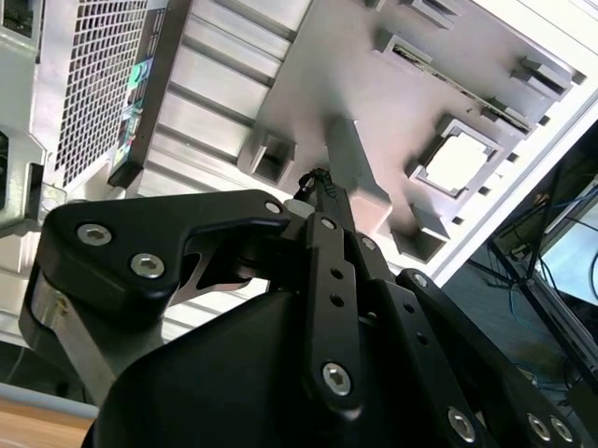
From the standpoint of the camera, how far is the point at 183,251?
0.276 ft

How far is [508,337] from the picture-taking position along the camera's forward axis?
172.7 centimetres

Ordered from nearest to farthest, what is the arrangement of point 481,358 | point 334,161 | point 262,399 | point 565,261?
point 262,399 → point 481,358 → point 334,161 → point 565,261

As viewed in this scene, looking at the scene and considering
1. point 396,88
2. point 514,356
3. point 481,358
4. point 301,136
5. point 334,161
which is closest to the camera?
point 481,358

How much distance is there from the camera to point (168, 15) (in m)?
0.267

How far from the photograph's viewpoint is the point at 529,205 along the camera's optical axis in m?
1.292

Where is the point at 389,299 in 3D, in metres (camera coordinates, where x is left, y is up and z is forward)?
(-0.024, -0.021, 0.097)

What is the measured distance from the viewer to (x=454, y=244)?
15.84 inches

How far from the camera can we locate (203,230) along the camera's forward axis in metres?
0.094

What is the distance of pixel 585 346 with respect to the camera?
3.431 ft

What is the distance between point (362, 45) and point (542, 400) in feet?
0.887

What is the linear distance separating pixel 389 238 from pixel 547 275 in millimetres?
1214

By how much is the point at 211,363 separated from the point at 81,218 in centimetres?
4.2

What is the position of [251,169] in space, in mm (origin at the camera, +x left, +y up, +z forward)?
(38, 42, 303)

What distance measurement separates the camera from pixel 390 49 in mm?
268

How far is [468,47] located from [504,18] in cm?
3.1

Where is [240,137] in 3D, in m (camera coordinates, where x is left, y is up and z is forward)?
(0.052, 0.076, 0.336)

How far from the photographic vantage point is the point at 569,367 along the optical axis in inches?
73.21

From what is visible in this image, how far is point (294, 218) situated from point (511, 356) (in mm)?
2086

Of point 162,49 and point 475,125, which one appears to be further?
point 475,125

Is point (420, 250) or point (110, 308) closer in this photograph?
point (110, 308)

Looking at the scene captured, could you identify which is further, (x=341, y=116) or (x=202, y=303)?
(x=202, y=303)

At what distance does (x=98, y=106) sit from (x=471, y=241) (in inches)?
14.49
